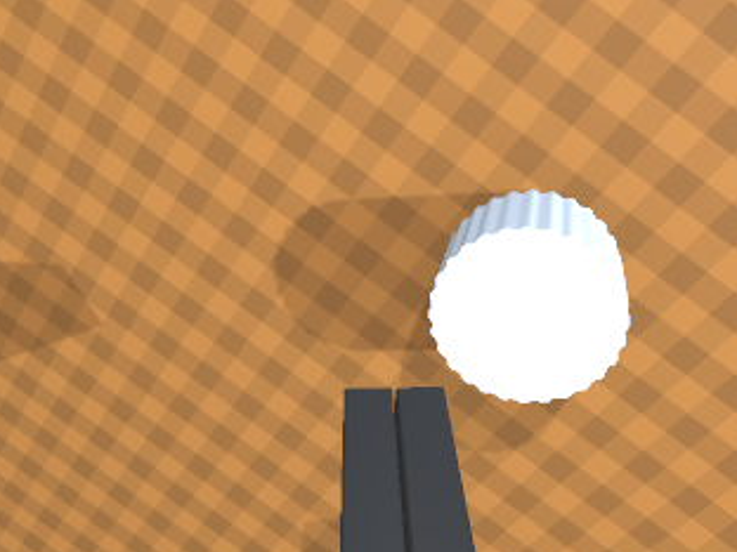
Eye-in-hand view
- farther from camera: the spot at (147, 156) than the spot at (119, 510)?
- No
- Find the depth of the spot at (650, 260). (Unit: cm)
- It's 18.1 centimetres away.
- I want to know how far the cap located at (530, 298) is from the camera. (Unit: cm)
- 16.4 centimetres from the camera.
